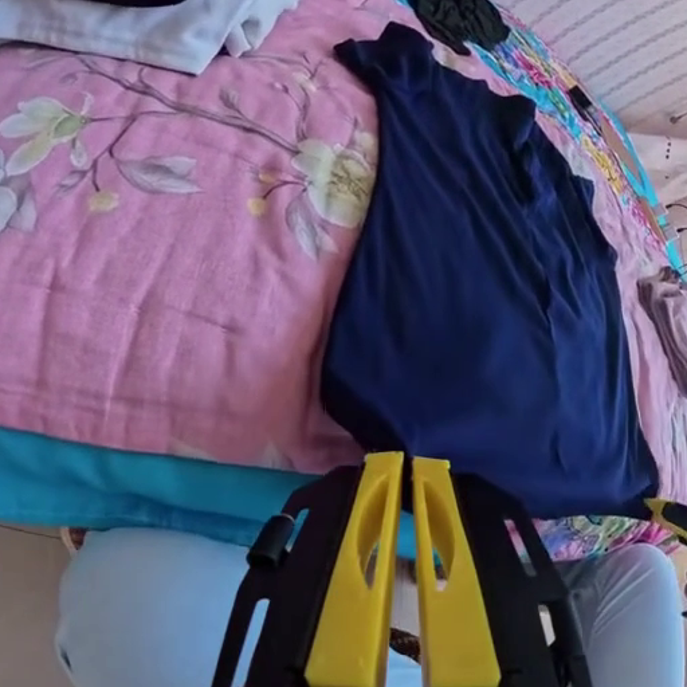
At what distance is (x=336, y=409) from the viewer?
25.7 centimetres

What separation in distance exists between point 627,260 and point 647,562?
0.640 m

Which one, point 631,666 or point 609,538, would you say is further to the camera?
point 609,538

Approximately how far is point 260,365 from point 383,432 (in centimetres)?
9.4

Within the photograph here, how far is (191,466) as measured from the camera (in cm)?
22.0

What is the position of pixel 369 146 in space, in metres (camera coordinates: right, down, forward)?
(0.018, -0.196, 0.361)

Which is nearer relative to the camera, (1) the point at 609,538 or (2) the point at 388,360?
(2) the point at 388,360

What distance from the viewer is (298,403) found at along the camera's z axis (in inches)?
9.85

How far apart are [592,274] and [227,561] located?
0.607 meters

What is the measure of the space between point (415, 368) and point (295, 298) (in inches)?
4.10

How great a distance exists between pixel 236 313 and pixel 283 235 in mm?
74

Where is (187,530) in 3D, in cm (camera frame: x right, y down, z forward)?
(-11.2, 11.8, 22.7)

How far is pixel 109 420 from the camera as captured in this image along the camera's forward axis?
20.1 centimetres

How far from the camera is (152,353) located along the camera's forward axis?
217mm

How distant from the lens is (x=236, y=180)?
0.281 metres

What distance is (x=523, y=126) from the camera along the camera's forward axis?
0.554 metres

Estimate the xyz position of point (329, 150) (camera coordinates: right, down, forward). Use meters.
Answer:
(-0.018, -0.175, 0.334)

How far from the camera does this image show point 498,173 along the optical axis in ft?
1.574

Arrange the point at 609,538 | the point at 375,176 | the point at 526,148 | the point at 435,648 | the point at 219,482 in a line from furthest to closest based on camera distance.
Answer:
the point at 526,148 > the point at 609,538 > the point at 375,176 > the point at 219,482 > the point at 435,648

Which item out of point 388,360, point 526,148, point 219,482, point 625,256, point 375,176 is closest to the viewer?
point 219,482

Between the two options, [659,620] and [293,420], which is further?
[659,620]

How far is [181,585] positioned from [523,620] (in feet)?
0.745

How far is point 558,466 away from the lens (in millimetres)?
335
